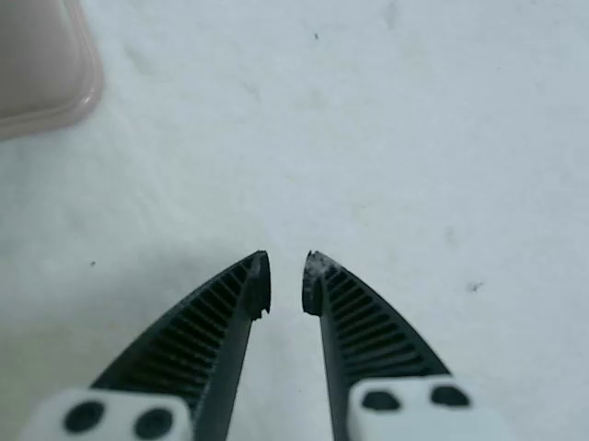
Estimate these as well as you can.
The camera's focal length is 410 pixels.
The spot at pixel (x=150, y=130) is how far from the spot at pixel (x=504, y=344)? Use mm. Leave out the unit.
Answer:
189
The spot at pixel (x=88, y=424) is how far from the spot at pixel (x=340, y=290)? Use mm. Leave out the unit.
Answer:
65
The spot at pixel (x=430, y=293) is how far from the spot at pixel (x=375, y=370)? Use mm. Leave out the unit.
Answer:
114
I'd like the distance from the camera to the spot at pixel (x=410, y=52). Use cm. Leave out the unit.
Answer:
21.1
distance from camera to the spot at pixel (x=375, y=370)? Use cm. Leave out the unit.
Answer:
8.9
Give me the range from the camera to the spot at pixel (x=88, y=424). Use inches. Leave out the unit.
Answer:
2.9
